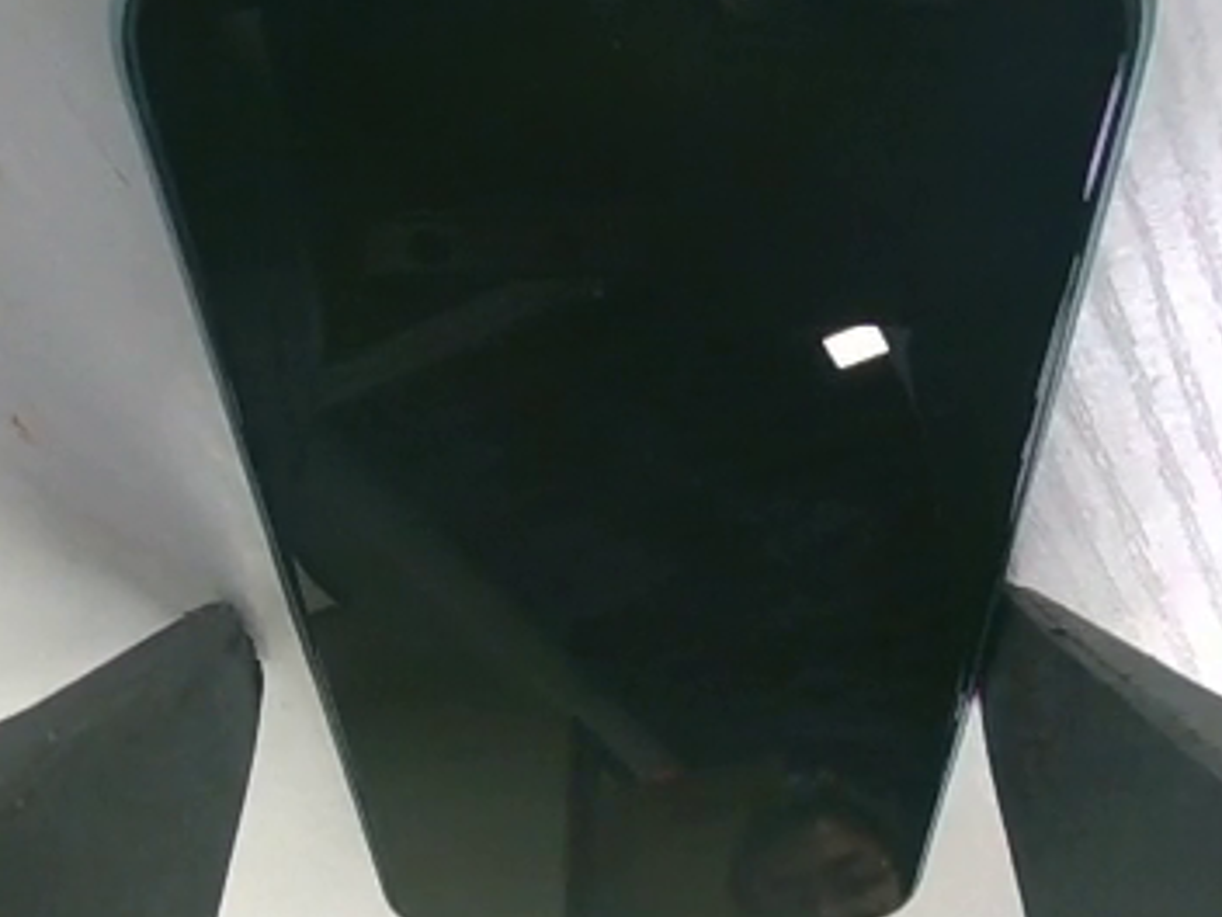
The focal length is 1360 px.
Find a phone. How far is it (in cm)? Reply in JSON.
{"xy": [633, 203], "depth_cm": 10.2}
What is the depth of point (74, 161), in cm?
10.8
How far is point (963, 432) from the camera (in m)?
0.119
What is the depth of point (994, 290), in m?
0.108
